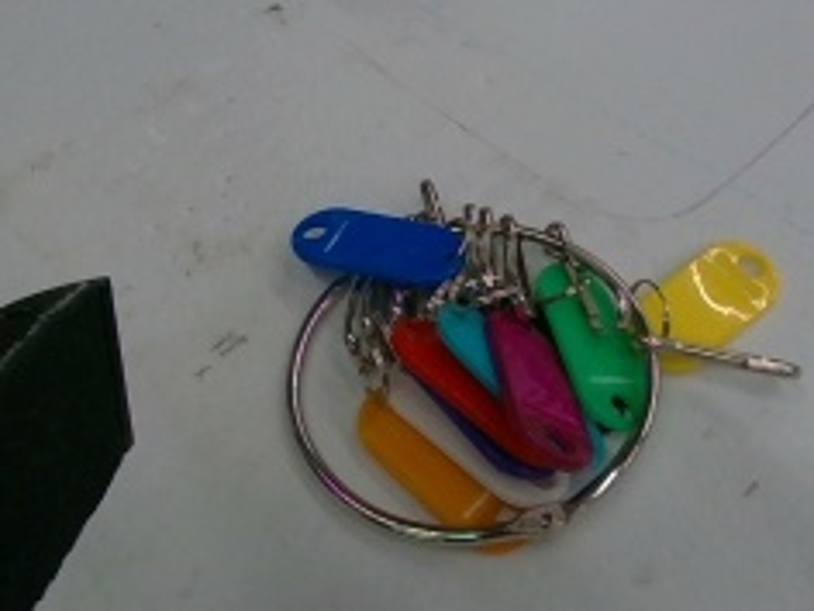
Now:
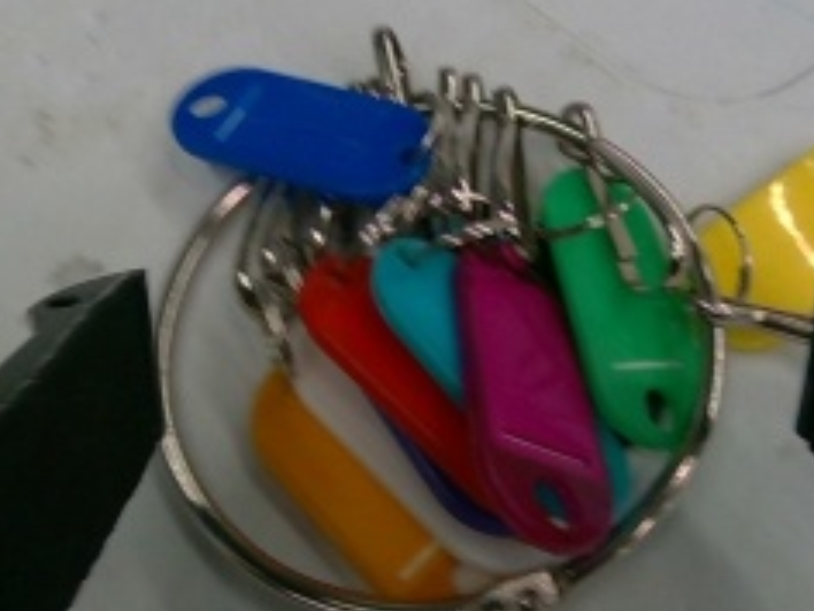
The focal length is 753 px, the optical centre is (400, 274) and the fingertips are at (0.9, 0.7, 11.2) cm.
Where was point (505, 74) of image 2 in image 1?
[507, 207]
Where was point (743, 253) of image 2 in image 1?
[668, 311]
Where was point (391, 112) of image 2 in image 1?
[437, 231]
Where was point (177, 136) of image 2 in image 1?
[296, 251]
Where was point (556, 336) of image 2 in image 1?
[552, 361]
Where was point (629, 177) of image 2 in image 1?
[591, 265]
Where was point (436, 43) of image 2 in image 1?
[459, 189]
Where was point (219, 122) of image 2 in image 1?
[324, 241]
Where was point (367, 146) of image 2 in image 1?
[423, 252]
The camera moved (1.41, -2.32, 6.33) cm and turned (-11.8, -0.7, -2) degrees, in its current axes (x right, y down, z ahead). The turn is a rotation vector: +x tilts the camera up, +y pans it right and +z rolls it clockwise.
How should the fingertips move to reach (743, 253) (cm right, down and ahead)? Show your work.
Same point in image 1: (668, 311)
Lens distortion: small
With the camera's turn undone = (668, 311) rotated by (11.8, 0.7, 2) degrees = (682, 164)
Shift in y = 164 - 253 = -89 px
Pixels from centre = 164 - 274 = -110 px
Depth = (focal length * move down - pixels from centre * move ahead) / shift = (753 * (-2.32) - (-110) * 6.33) / (-89) = (-1746.96 - (-696.3)) / (-89) = -1050.66 / (-89) = 11.8 cm
Right of the camera = (x - centre x) * depth / focal length = (743 - 400) * 11.8 / 753 = 5.4 cm
Down from the camera = (y - centre y) * depth / focal length = (253 - 274) * 11.8 / 753 = -0.3 cm
From the fingertips = (right, down, depth) - fingertips = (5.4, -0.3, 11.8) - (0.9, 0.7, 11.2) = (4.5, -1.0, 0.6) cm
Between the fingers? maybe
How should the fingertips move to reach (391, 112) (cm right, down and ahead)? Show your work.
Same point in image 1: (437, 231)
Lens distortion: small
With the camera's turn undone = (437, 231) rotated by (11.8, 0.7, 2) degrees = (452, 73)
Shift in x = 452 - 391 = 61 px
Pixels from centre = 452 - 400 = 52 px
Depth = (focal length * move right - pixels from centre * move ahead) / shift = (753 * 1.41 - 52 * 6.33) / 61 = (1061.73 - 329.16) / 61 = 732.57 / 61 = 12.0 cm
Right of the camera = (x - centre x) * depth / focal length = (391 - 400) * 12.0 / 753 = -0.1 cm
Down from the camera = (y - centre y) * depth / focal length = (112 - 274) * 12.0 / 753 = -2.6 cm
From the fingertips = (right, down, depth) - fingertips = (-0.1, -2.6, 12.0) - (0.9, 0.7, 11.2) = (-1.0, -3.3, 0.8) cm
Between the fingers? no
